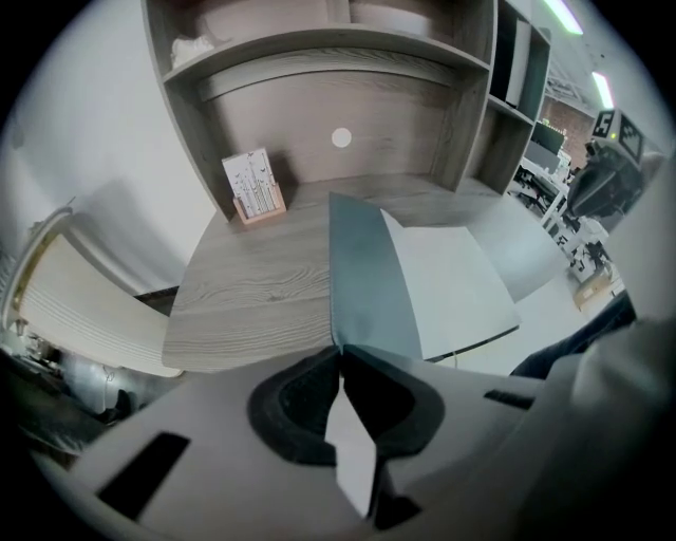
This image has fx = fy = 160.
Is the spot at (238, 292) more remote from the camera than the spot at (289, 252)?
Answer:
Nope
At what distance from the camera does the spot at (412, 311) appear? Roughly is fine.
Answer:
About 19 cm
please estimate depth for the small card stand seen at (254, 186)
Roughly is fine.
Answer:
About 29 cm
Please tell me the depth of the spot at (454, 211) as seen from the camera. Roughly is fine.
Answer:
About 32 cm
Distance of the spot at (473, 179) from the lens? Roughly is fine.
Answer:
About 45 cm
How much distance lies between the spot at (227, 340) and the small card stand seen at (254, 186), point to point? Roughly is fine.
Answer:
About 29 cm
What distance separates the spot at (393, 259) from the camera? Roughly is fine.
Answer:
About 24 cm
Tell me if the spot at (227, 340) is nearer to the camera than 36 cm.
Answer:
Yep
